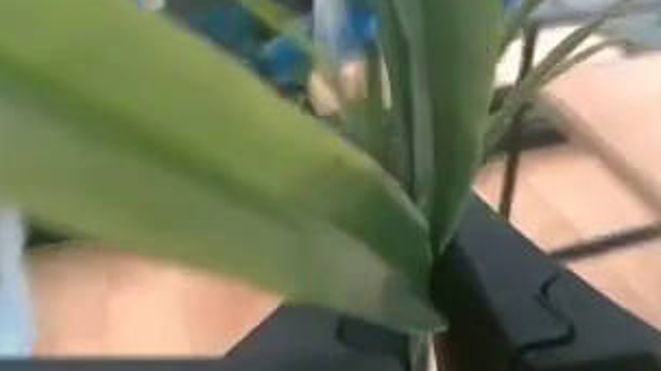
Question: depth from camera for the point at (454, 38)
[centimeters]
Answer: around 7.7 centimeters

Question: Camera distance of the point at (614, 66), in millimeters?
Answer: around 383 millimeters

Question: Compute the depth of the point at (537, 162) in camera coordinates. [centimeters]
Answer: around 56.9 centimeters

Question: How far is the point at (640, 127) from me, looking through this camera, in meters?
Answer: around 0.332 meters

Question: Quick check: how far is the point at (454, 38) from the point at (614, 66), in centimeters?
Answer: around 34.1 centimeters

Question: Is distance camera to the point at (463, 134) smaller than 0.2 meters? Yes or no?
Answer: yes

